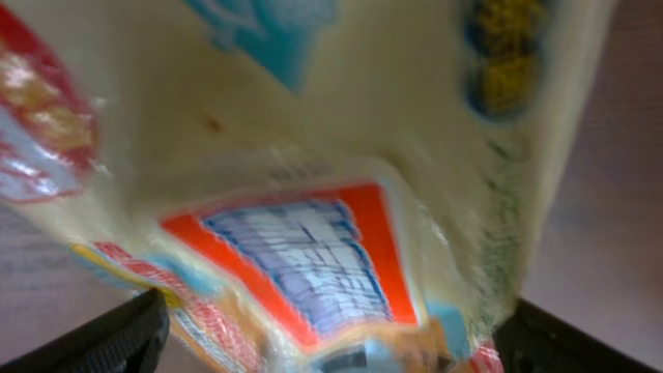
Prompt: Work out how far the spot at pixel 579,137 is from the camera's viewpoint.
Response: Approx. 11.0 cm

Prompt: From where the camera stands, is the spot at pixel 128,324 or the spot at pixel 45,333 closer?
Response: The spot at pixel 128,324

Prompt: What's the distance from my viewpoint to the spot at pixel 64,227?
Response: Approx. 10.4 cm

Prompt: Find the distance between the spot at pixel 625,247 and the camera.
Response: Approx. 15.6 cm

